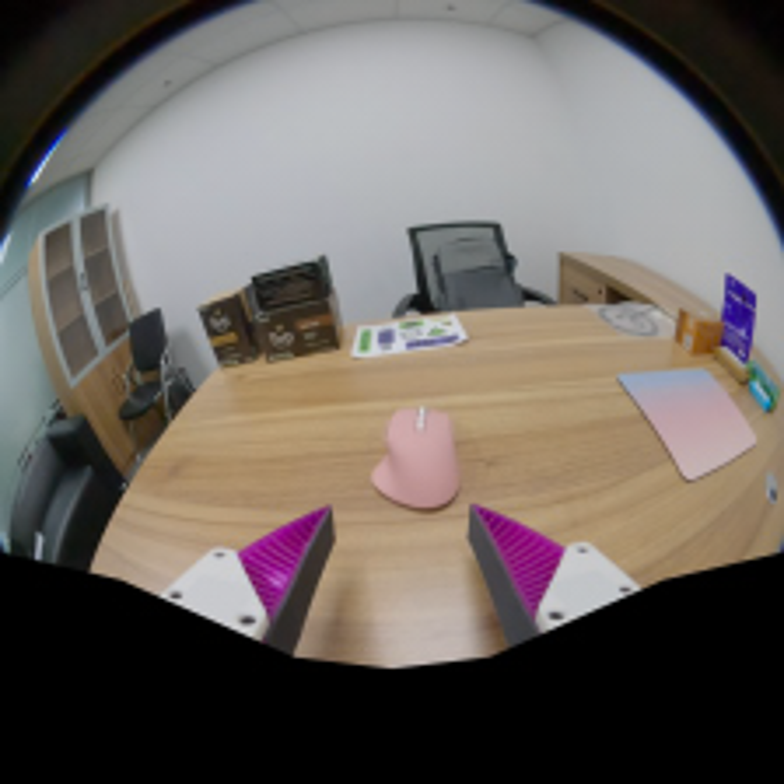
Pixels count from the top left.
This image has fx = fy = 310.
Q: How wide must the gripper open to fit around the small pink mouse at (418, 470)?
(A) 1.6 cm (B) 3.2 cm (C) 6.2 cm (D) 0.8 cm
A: C
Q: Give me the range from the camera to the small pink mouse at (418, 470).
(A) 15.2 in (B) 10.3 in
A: B
